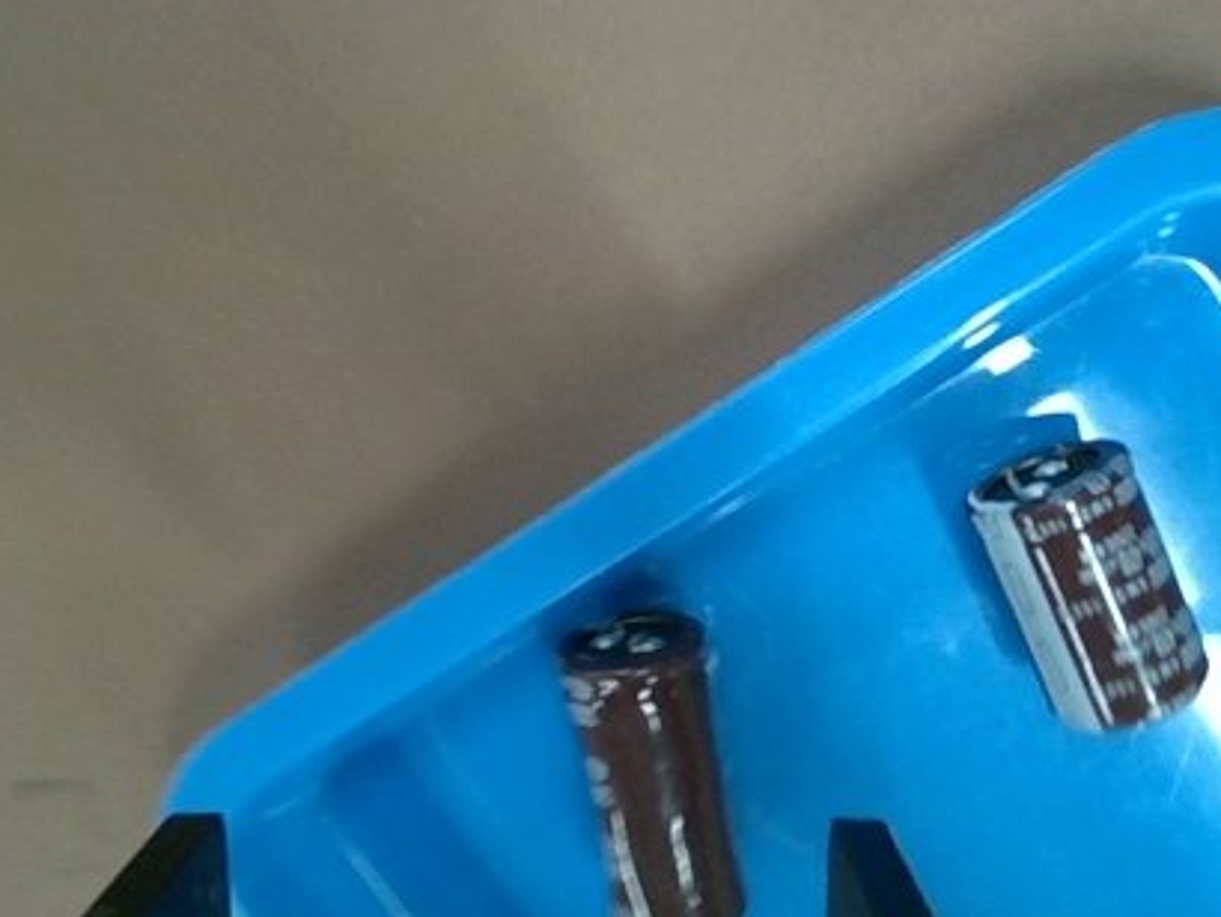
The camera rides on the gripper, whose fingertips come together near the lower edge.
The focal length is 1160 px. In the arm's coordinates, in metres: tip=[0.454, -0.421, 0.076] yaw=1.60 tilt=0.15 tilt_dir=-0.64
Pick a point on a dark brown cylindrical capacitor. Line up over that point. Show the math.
Dark brown cylindrical capacitor: pixel (647, 769)
Where the gripper would land: (572, 725)
Offset right in the image ≈ 0.015 m
Offset up in the image ≈ -0.007 m
Image right, in the arm's axes = (cos(yaw), sin(yaw)) = (cos(1.60), sin(1.60)) = (-0.029, 1.000)
Image up, in the arm's axes = (-sin(yaw), cos(yaw)) = (-1.000, -0.029)
Move = offset right × image right + offset up × image up = 0.015 × (-0.029, 1.000) + (-0.007) × (-1.000, -0.029) = (0.007, 0.015) m
Target = tip + move = (0.454, -0.421) + (0.007, 0.015) = (0.461, -0.406) m
Distance to move = √(0.007² + 0.015²) = 0.017 m
Lined up before the move (within 0.02 m)? 0.017 < 0.02, so yes
